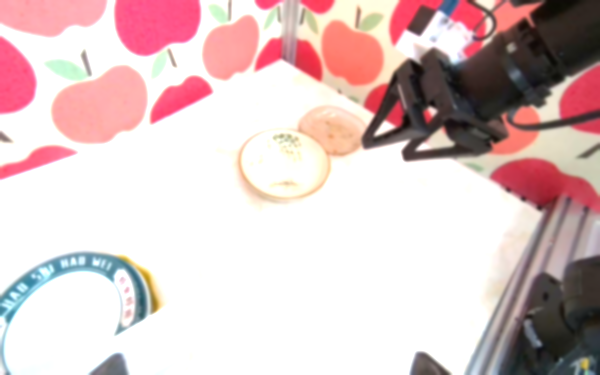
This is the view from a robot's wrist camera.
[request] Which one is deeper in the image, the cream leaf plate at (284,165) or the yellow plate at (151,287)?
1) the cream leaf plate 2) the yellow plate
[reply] 1
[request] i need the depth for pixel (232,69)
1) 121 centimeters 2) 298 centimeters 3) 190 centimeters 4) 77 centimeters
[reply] 4
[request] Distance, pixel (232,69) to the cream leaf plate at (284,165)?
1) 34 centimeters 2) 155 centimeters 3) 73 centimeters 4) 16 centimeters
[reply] 1
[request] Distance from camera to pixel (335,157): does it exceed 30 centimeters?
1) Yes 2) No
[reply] 1
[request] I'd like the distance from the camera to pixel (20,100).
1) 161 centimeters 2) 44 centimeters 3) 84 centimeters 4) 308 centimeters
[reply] 2
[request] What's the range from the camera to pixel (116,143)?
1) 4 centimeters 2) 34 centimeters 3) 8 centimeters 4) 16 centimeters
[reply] 2
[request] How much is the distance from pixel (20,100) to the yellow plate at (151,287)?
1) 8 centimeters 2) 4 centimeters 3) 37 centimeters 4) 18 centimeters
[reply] 3
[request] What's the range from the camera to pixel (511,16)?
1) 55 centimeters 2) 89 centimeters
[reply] 1
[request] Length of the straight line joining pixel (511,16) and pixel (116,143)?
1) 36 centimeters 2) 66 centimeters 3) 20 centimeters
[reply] 2
